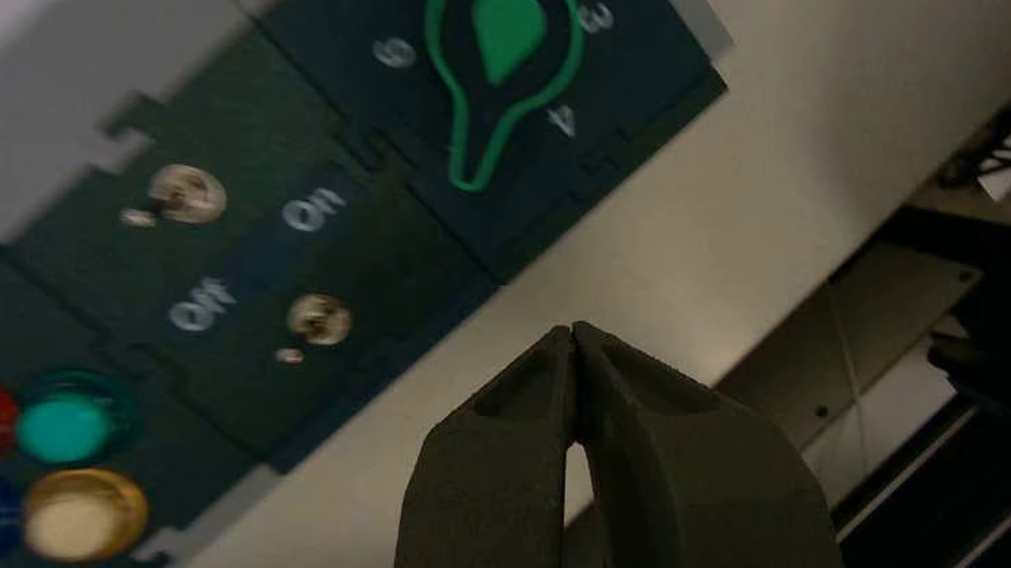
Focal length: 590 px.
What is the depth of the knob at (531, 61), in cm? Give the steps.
True span ≈ 4.0 cm
Opposite edges: (439, 77), (582, 53)
Apparent span = √((582 - 439)² + (77 - 53)²) = 145 px
Distance = focal length · true span / apparent span = 590 · 4.0 / 145 = 16.3 cm
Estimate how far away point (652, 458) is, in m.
0.076
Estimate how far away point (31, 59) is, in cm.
16.0
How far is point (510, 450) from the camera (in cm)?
7.8
